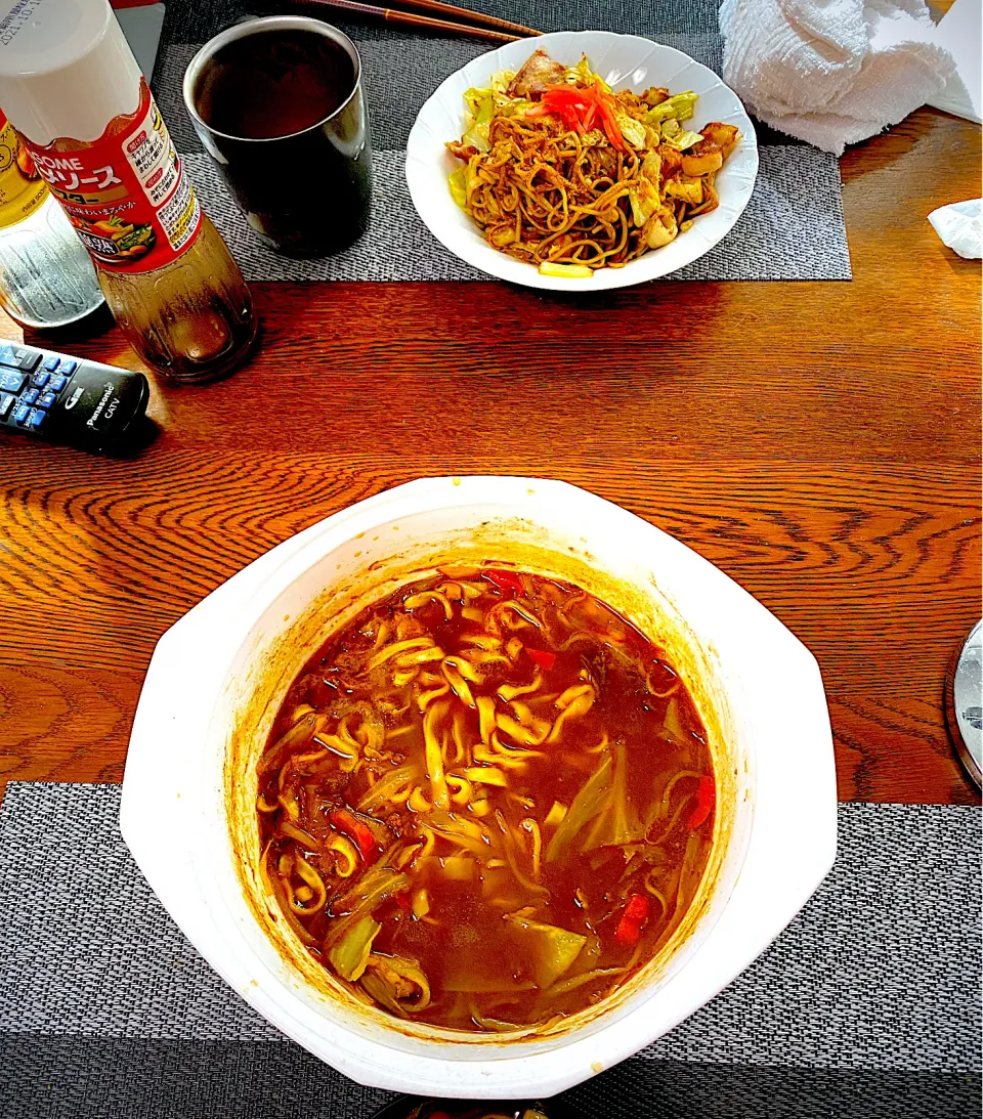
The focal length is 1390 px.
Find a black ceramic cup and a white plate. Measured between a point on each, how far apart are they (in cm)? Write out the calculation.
Black ceramic cup: pixel (287, 130), depth ≈ 67.1 cm
White plate: pixel (622, 75), depth ≈ 73.2 cm
Offset in the image plane ≈ 17.4 cm
Depth offset = 73.2 - 67.1 = 6.1 cm
Straight-line distance = √(offset in the image plane² + depth offset²) = √(17.4² + 6.1²) = 18.4 cm
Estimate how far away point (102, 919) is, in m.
0.58
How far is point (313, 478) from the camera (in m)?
0.66
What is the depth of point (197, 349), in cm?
66.7
